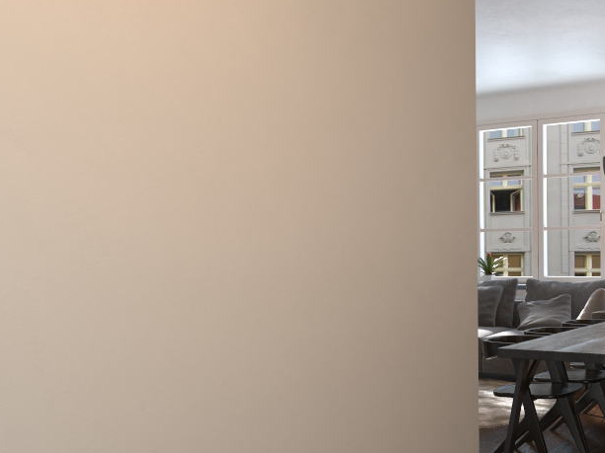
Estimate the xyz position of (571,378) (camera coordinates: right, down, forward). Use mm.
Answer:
(1587, 897, 5098)

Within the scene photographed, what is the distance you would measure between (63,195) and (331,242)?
0.80 m

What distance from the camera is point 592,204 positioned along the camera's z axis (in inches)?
2431

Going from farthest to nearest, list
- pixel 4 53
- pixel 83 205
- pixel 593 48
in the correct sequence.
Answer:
pixel 593 48, pixel 83 205, pixel 4 53

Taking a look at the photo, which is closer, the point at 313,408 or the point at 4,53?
the point at 4,53

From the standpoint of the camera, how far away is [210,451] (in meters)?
1.71

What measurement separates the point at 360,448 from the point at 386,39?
1063mm

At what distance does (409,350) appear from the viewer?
2.39m

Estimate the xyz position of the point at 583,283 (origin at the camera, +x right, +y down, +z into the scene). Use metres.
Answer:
(2.59, 0.53, 8.01)

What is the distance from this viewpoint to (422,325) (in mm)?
2457

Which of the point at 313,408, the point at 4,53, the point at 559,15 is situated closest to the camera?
the point at 4,53

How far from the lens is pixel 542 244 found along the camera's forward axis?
8835 millimetres

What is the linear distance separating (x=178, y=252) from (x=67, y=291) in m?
0.27

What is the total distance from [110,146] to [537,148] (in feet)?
25.8

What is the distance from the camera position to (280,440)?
6.24 ft

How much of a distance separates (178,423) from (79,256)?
15.6 inches

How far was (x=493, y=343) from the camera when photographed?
15.4 feet

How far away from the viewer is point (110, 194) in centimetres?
153

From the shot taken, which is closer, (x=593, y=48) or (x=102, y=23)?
(x=102, y=23)

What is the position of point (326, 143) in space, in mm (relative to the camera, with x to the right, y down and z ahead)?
(57, -196, 2084)

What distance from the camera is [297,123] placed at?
6.52 ft

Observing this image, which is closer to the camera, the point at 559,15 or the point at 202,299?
the point at 202,299

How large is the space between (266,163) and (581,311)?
19.9ft
